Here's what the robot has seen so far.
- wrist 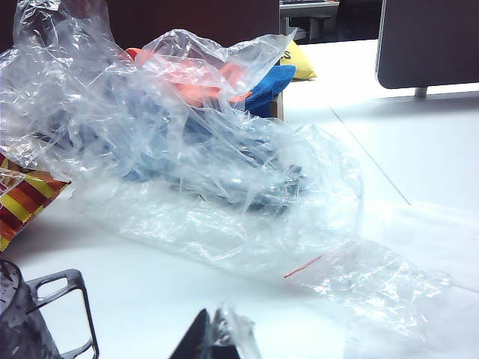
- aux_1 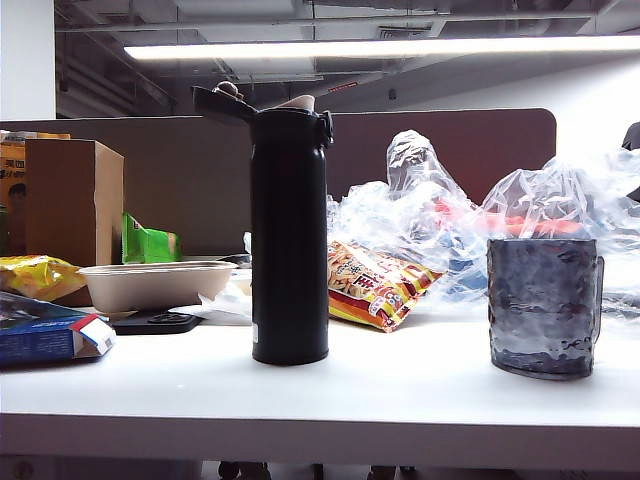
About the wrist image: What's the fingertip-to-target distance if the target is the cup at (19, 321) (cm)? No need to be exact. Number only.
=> 14
